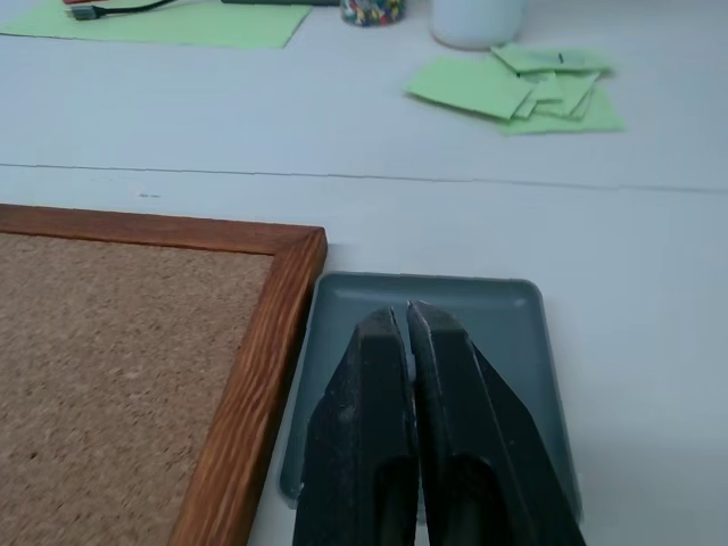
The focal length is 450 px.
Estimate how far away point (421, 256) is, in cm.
21.4
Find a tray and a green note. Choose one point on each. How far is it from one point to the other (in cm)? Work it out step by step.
Tray: pixel (502, 312), depth ≈ 18.8 cm
Green note: pixel (469, 84), depth ≈ 31.2 cm
Gap across the image ≈ 15.0 cm
Depth gap = 31.2 - 18.8 = 12.4 cm
Total distance = √(gap across the image² + depth gap²) = √(15.0² + 12.4²) = 19.5 cm
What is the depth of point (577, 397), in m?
0.165
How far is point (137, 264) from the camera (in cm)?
19.9
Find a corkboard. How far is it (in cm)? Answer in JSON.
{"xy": [150, 349], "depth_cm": 16.9}
